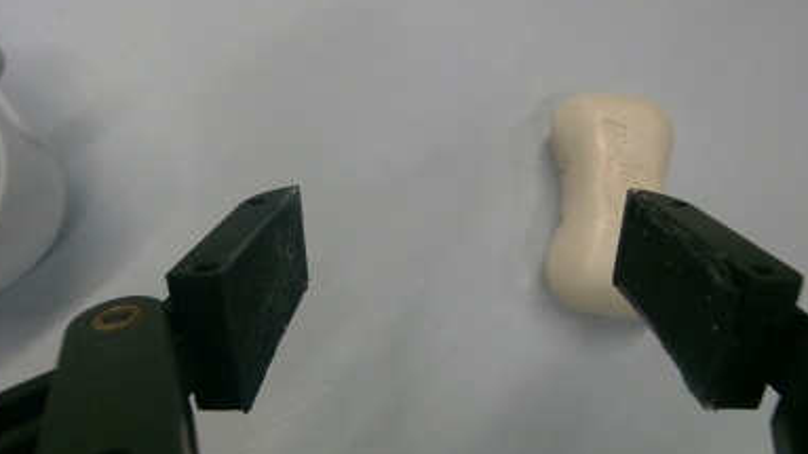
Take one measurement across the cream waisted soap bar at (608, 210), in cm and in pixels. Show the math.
Physical span ≈ 8.9 cm
Edges: (604, 315), (614, 93)
Span in pixels = sqrt((614 - 604)^2 + (315 - 93)^2) = 222 px
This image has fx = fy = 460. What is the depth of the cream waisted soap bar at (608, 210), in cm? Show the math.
Distance = focal length * physical span / span in pixels = 460 * 8.9 / 222 = 18.4 cm
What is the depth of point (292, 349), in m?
0.18
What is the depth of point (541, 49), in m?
0.23
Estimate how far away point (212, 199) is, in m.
0.20
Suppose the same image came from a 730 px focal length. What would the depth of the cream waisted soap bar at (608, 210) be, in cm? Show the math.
Distance = focal length * physical span / span in pixels = 730 * 8.9 / 222 = 29.3 cm
